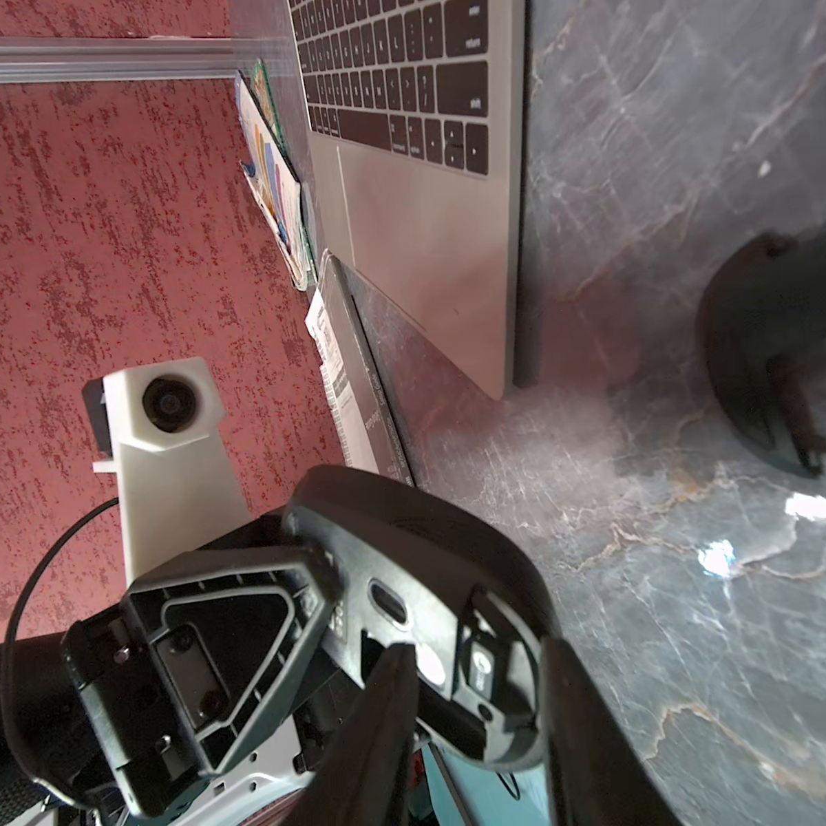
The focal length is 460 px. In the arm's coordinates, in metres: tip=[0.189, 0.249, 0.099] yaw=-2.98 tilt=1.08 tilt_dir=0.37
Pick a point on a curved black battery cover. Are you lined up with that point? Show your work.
Curved black battery cover: pixel (798, 290)
Where the gripper would land if it went straight down: (513, 644)
Offset right in the image ~ -0.009 m (measured in the arm's xy plane; from this camera angle, the point appears right of the landing spot)
Offset up in the image ~ 0.055 m
Image right, in the arm's axes = (cos(yaw), sin(yaw)) = (cos(-2.98), sin(-2.98)) = (-0.987, -0.161)
Image up, in the arm's axes = (-sin(yaw), cos(yaw)) = (0.161, -0.987)
Move = offset right * image right + offset up * image up = -0.009 * (-0.987, -0.161) + 0.055 * (0.161, -0.987) = (0.018, -0.053) m
Target = tip + move = (0.189, 0.249) + (0.018, -0.053) = (0.207, 0.196) m
Length of the move = sqrt(0.018**2 + (-0.053)**2) = 0.056 m
Lined up (within 0.02 m)? 0.056 >= 0.02, so no
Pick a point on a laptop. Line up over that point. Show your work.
Laptop: pixel (413, 70)
Where the gripper would land if it went straight down: (513, 644)
Offset right in the image ~ -0.197 m
Offset up in the image ~ 0.084 m
Image right, in the arm's axes = (cos(yaw), sin(yaw)) = (cos(-2.98), sin(-2.98)) = (-0.987, -0.161)
Image up, in the arm's axes = (-sin(yaw), cos(yaw)) = (0.161, -0.987)
Move = offset right * image right + offset up * image up = -0.197 * (-0.987, -0.161) + 0.084 * (0.161, -0.987) = (0.208, -0.051) m
Target = tip + move = (0.189, 0.249) + (0.208, -0.051) = (0.397, 0.198) m
Length of the move = sqrt(0.208**2 + (-0.051)**2) = 0.214 m
Lined up already (within 0.02 m)? 0.214 >= 0.02, so no
